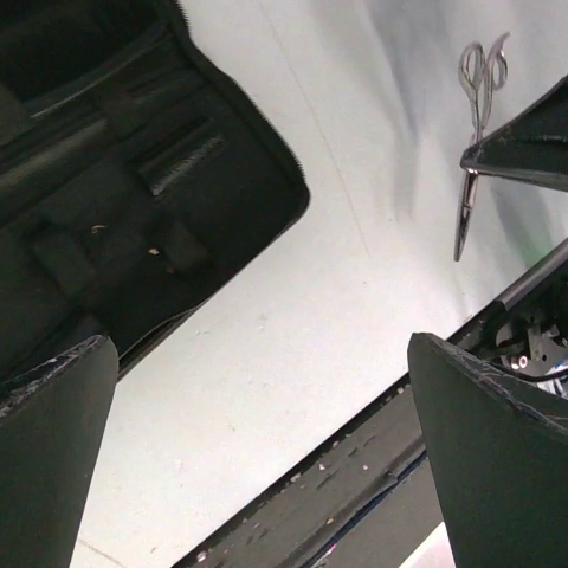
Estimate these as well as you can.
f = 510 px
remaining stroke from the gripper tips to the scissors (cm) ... 32.2
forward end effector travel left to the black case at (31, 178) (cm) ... 12.0
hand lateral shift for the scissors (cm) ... right 17.9
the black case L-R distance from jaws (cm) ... left 11.4
